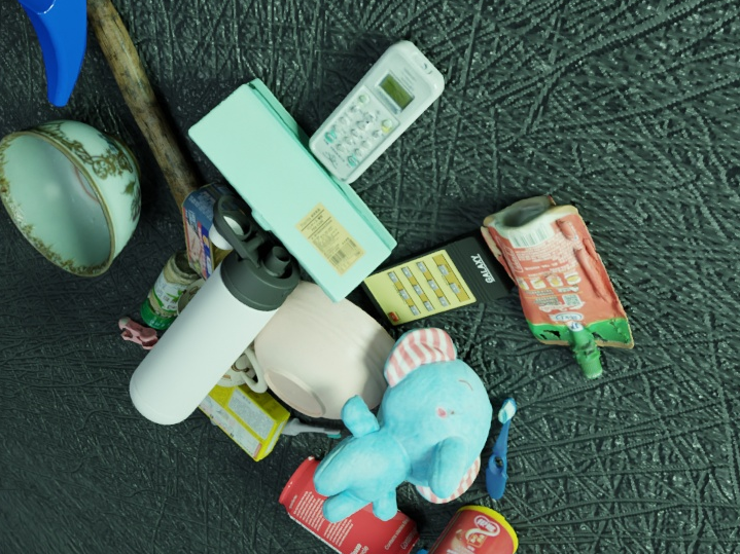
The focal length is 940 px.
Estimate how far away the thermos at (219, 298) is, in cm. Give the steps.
Edge pixels: (253, 220), (154, 423)
True size across the line of sight ≈ 20.4 cm
Apparent size = √((253 - 154)² + (423 - 220)²) = 226 px
Depth = focal length × true size / apparent size = 940 × 20.4 / 226 = 84.8 cm
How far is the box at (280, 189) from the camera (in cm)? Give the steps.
Edge pixels: (217, 104), (365, 278)
True size across the line of sight ≈ 19.0 cm
Apparent size = √((365 - 217)² + (278 - 104)²) = 228 px
Depth = focal length × true size / apparent size = 940 × 19.0 / 228 = 78.3 cm
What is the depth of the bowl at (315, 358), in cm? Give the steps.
Edge pixels: (273, 315), (380, 402)
True size across the line of sight ≈ 12.6 cm
Apparent size = √((380 - 273)² + (402 - 315)²) = 138 px
Depth = focal length × true size / apparent size = 940 × 12.6 / 138 = 85.8 cm
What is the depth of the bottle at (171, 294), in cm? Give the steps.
Edge pixels: (186, 257), (143, 323)
True size across the line of sight ≈ 8.4 cm
Apparent size = √((186 - 143)² + (323 - 257)²) = 79 px
Depth = focal length × true size / apparent size = 940 × 8.4 / 79 = 99.9 cm
